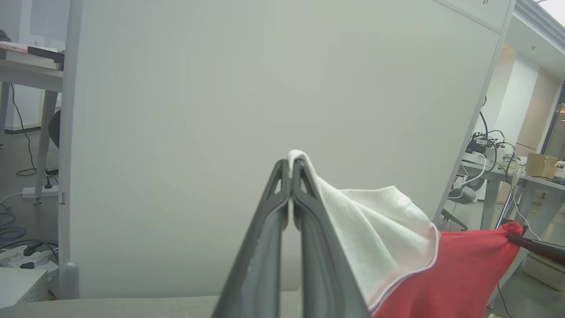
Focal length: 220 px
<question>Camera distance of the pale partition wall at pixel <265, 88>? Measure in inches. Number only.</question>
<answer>22.8</answer>
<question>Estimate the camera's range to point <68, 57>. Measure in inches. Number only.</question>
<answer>18.4</answer>
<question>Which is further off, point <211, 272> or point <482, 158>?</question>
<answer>point <482, 158></answer>
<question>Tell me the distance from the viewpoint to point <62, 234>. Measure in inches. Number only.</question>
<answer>21.8</answer>
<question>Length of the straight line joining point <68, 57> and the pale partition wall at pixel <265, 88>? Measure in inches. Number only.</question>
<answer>18.1</answer>
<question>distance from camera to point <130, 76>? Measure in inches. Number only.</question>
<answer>20.1</answer>
